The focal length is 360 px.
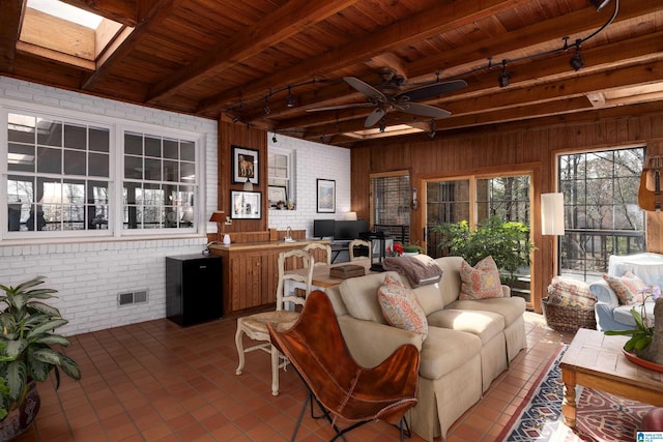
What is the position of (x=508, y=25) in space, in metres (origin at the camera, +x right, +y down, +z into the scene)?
(1.41, -1.57, 2.92)

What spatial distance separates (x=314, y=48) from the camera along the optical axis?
11.1 feet

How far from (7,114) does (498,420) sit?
17.8ft

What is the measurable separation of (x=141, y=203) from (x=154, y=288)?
1150 mm

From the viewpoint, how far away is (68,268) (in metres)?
4.21

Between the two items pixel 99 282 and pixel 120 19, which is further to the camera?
pixel 99 282

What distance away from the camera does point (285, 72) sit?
151 inches

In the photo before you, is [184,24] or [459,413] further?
[184,24]

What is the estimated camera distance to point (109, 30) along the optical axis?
140 inches

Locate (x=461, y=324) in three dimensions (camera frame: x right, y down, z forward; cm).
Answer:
(108, 86, 301)

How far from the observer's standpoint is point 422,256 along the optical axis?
3.79 metres

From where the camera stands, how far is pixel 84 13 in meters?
3.44

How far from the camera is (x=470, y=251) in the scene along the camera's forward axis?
5230 millimetres

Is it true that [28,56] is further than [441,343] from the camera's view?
Yes

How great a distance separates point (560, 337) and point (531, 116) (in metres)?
2.77

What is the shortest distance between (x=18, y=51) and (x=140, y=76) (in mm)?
1117

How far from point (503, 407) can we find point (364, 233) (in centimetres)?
437

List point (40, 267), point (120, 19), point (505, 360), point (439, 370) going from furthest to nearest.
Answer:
point (40, 267)
point (505, 360)
point (120, 19)
point (439, 370)

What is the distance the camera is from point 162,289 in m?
4.96

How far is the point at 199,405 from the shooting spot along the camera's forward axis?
272 cm

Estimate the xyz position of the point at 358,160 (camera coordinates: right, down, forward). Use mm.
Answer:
(574, -1256, 7609)

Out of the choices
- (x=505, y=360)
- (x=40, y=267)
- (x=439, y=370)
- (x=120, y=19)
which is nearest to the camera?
(x=439, y=370)

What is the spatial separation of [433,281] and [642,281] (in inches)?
104
